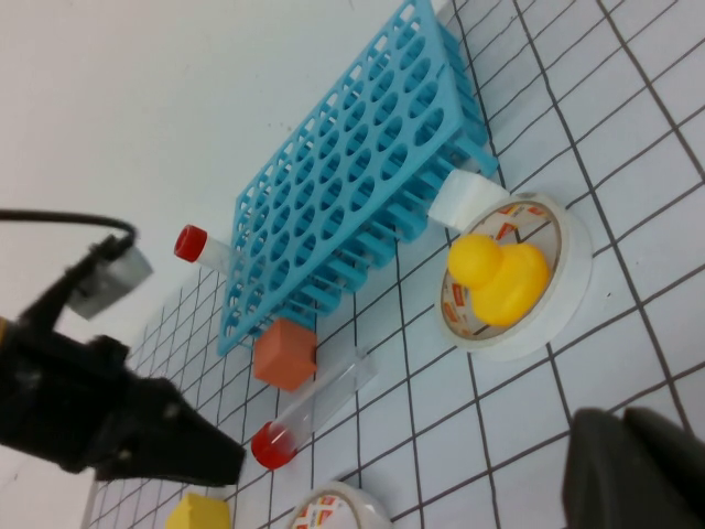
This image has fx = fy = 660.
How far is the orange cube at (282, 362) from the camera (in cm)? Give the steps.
True size: about 4.7 cm
Edge pixels: (272, 385), (299, 325)
Apparent size = sqrt((299 - 272)^2 + (385 - 325)^2) = 66 px
Depth = focal length * true size / apparent size = 660 * 4.7 / 66 = 47.0 cm
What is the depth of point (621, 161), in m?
0.336
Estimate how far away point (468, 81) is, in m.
0.484
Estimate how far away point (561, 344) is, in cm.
31.4
